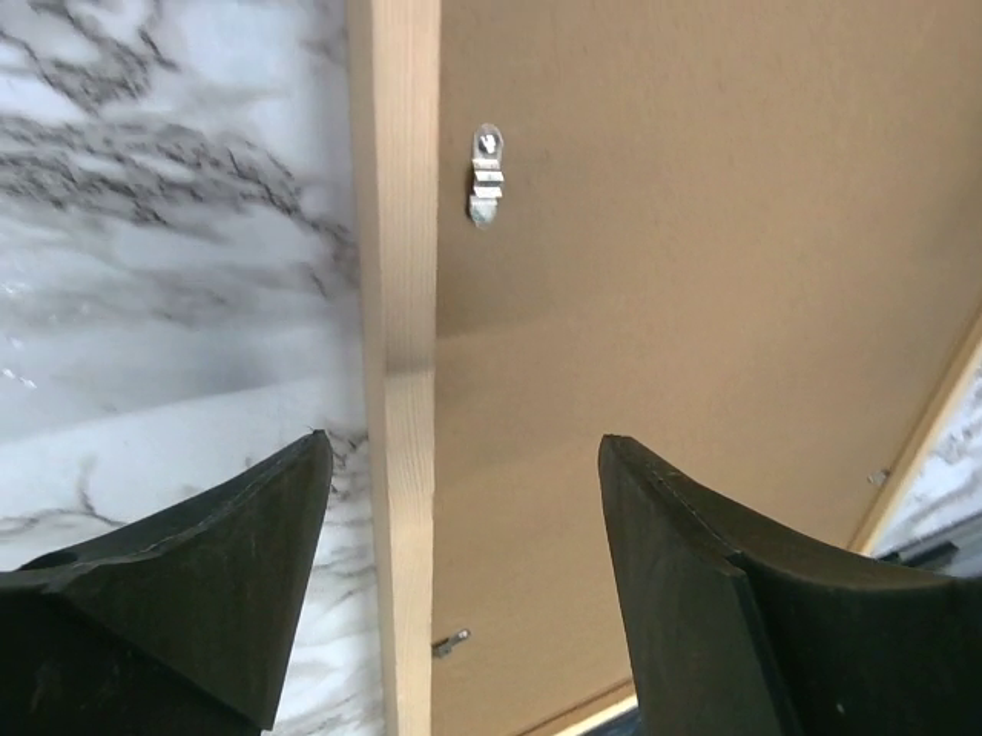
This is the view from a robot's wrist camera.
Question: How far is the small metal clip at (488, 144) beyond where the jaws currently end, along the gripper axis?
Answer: 60 mm in the pointing direction.

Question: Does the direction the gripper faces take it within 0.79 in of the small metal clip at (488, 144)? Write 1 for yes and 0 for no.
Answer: 0

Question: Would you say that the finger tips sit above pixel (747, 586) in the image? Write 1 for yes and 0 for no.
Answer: 1.

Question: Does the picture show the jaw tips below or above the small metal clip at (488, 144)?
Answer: In the picture, the jaw tips are below the small metal clip at (488, 144).

